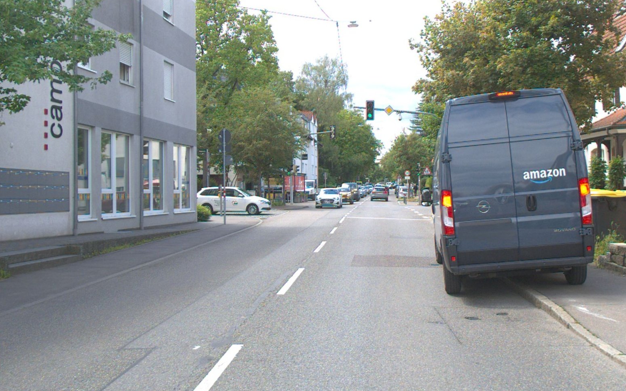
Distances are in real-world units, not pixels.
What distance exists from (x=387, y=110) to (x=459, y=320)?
28553 millimetres

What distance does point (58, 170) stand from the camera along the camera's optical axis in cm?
1744

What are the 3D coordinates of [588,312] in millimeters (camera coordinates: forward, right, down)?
(7574, 3210, 1306)

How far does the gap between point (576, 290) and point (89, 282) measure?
315 inches

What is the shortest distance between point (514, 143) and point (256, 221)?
21442 millimetres

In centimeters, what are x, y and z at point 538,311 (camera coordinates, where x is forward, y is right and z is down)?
(827, 286, 140)

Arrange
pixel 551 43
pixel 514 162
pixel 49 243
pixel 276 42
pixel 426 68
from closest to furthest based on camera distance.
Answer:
pixel 514 162, pixel 49 243, pixel 551 43, pixel 426 68, pixel 276 42

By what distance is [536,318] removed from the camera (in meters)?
7.81

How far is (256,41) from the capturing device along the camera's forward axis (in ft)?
173

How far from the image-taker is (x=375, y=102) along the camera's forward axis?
35.8 metres

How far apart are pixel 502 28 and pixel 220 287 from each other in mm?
11713

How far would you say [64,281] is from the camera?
11825mm

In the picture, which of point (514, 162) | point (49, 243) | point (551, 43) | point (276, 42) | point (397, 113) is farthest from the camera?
point (276, 42)

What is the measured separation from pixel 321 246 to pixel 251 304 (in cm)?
841

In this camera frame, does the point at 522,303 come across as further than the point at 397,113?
No

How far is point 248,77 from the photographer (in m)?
54.6

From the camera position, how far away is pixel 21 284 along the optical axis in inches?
443

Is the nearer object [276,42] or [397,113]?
[397,113]

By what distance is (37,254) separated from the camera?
13.4 metres

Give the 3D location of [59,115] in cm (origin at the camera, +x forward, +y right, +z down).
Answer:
(1756, -676, -202)

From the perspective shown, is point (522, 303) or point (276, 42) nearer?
point (522, 303)

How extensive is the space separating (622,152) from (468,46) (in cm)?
1388

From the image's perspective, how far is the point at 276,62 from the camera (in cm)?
5334
